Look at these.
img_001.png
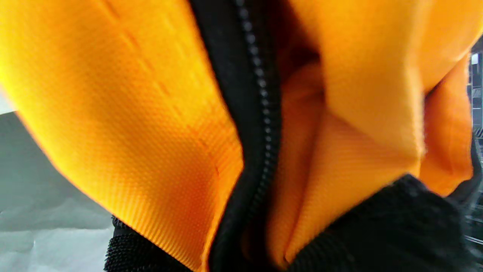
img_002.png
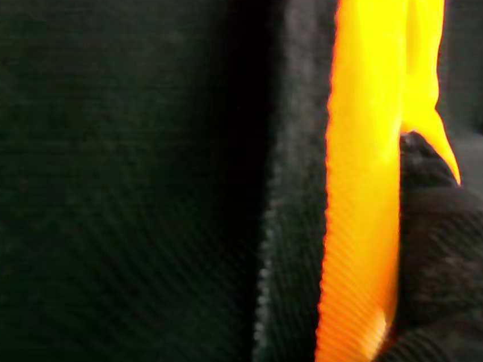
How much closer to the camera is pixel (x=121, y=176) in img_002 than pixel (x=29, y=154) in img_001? 36.2 centimeters
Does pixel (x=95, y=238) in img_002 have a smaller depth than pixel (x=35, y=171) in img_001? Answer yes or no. yes
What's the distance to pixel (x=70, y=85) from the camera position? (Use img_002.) 7.3 centimeters
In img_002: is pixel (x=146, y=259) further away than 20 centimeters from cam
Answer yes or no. no
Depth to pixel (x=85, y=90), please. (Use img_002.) 7.4 centimeters
